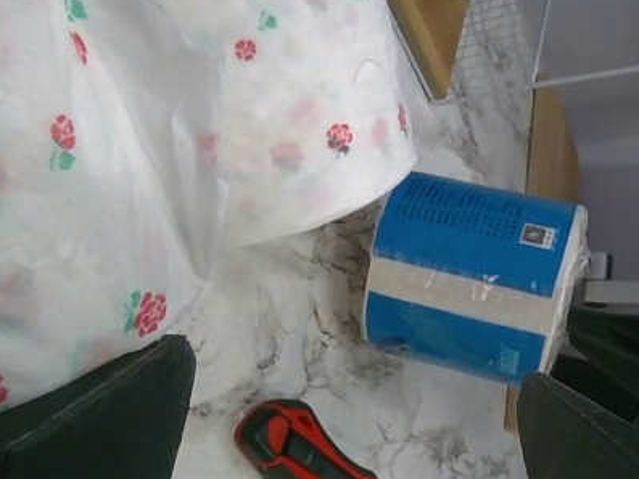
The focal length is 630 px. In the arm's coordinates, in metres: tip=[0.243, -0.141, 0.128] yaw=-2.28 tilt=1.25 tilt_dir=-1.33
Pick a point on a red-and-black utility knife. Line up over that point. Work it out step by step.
Red-and-black utility knife: pixel (282, 438)
Spot straight below the gripper: (27, 366)
Gap right in the picture ≈ 0.119 m
Gap up in the picture ≈ -0.042 m
Picture right, in the arm's axes = (cos(yaw), sin(yaw)) = (cos(-2.28), sin(-2.28)) = (-0.651, -0.759)
Picture up, in the arm's axes = (-sin(yaw), cos(yaw)) = (0.759, -0.651)
Move = gap right · picture right + gap up · picture up = 0.119 · (-0.651, -0.759) + (-0.042) · (0.759, -0.651) = (-0.109, -0.063) m
Goal = tip + move = (0.243, -0.141) + (-0.109, -0.063) = (0.134, -0.204) m
Length of the move = √((-0.109)² + (-0.063)²) = 0.126 m
Already lined up (within 0.02 m)? 0.126 ≥ 0.02, so no
